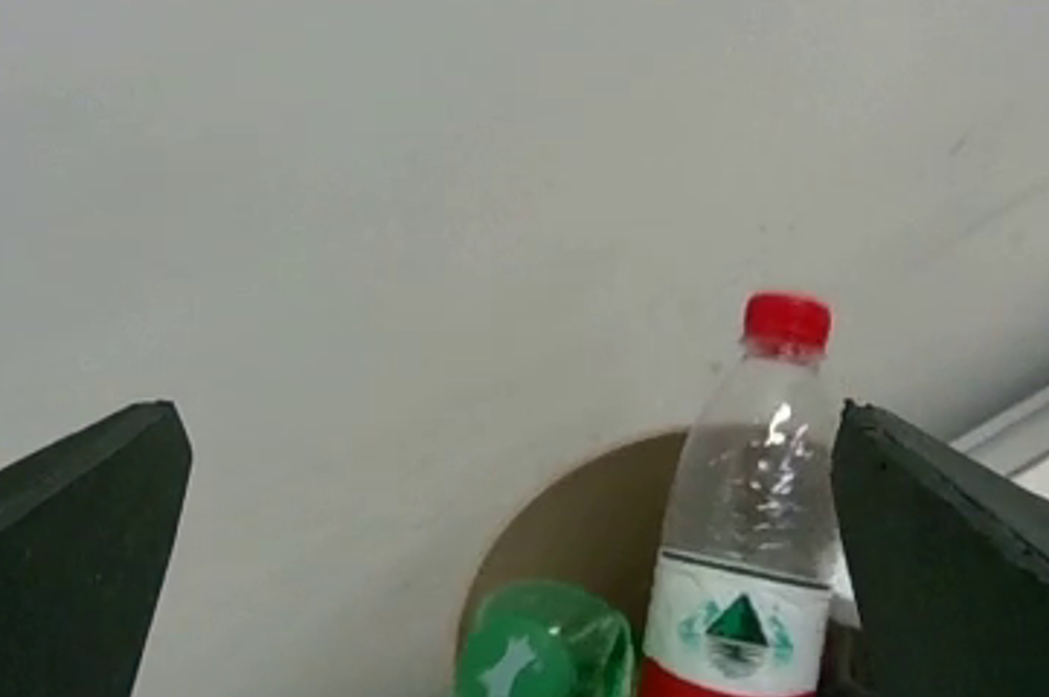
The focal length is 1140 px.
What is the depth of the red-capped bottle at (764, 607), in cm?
38.7
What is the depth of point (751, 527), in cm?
38.6
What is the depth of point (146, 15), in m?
0.393
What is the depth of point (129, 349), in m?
0.457
